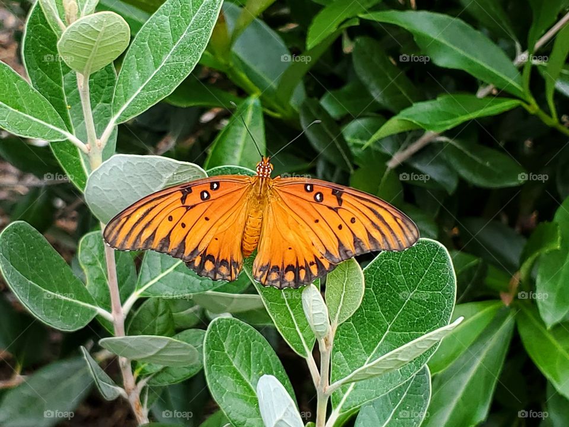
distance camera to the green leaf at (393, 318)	22.1 cm
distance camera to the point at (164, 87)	22.8 cm
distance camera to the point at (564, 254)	27.0 cm
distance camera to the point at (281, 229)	24.4 cm
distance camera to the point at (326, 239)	22.8 cm
